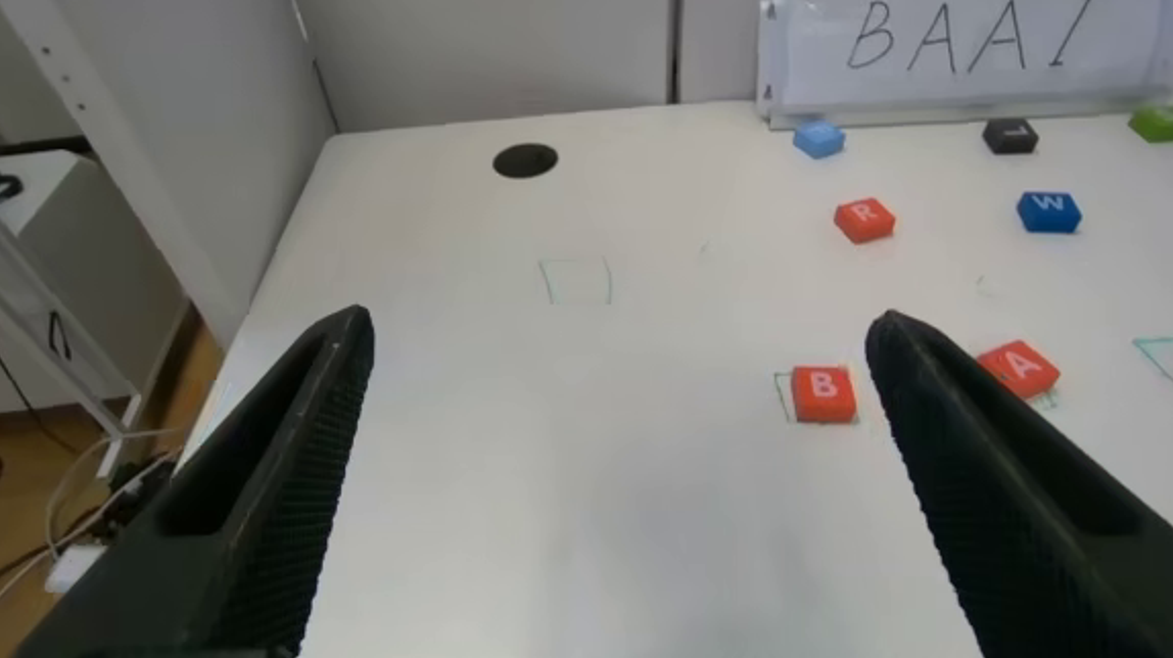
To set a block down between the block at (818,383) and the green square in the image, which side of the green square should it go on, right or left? Left
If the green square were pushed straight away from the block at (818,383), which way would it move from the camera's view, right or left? Right
